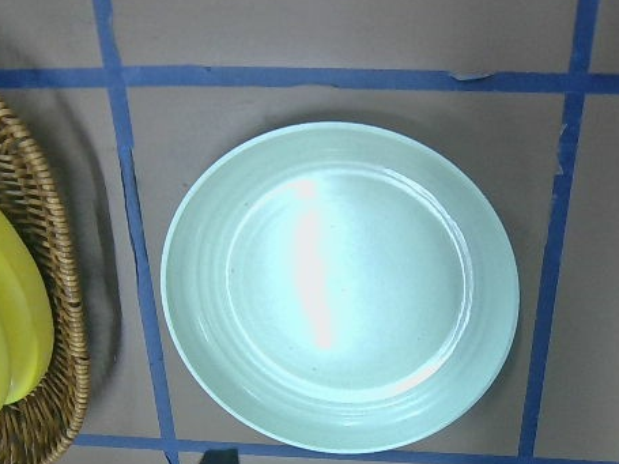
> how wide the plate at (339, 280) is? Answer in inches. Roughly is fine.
8 inches
